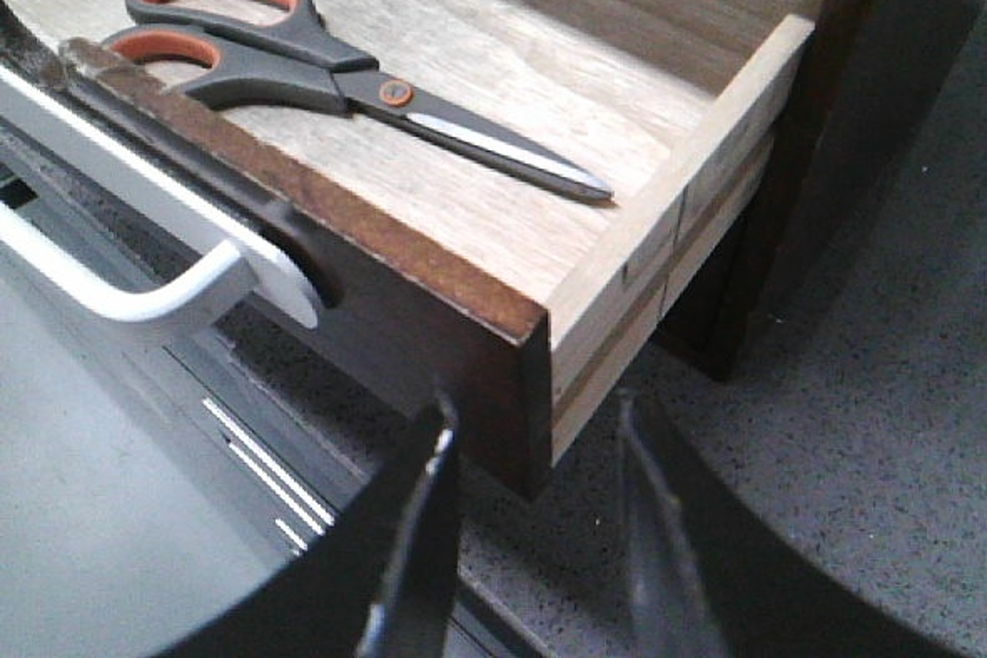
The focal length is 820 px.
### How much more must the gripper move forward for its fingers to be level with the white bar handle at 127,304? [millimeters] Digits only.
65

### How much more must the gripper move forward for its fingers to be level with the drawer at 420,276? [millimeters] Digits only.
44

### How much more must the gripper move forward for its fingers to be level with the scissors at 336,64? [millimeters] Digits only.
182

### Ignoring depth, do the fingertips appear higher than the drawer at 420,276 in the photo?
no

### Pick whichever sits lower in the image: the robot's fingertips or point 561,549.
point 561,549

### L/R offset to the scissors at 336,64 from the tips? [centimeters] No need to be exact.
left: 7

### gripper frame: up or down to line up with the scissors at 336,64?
up

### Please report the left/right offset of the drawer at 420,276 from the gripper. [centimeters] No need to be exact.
left: 2

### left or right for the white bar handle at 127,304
left

